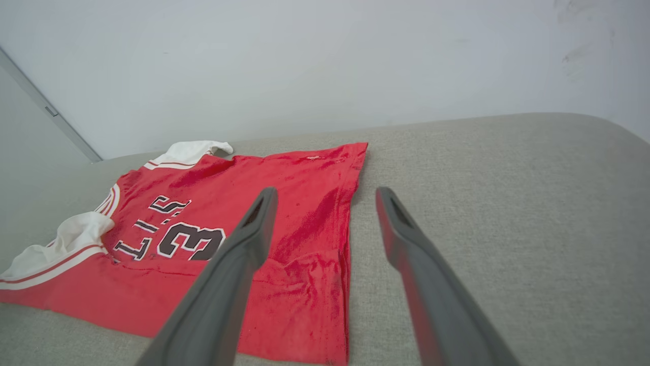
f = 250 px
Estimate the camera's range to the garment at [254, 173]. The garment at [254, 173] sits about 0.359 metres away.
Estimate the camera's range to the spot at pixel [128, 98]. The spot at pixel [128, 98] sits about 0.716 metres away.
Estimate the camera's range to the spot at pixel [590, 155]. The spot at pixel [590, 155] sits about 0.274 metres away.
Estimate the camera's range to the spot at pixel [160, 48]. The spot at pixel [160, 48] sits about 0.589 metres away.
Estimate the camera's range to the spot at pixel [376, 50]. The spot at pixel [376, 50] sits about 0.506 metres away.
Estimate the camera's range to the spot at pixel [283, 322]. The spot at pixel [283, 322] sits about 0.195 metres away.
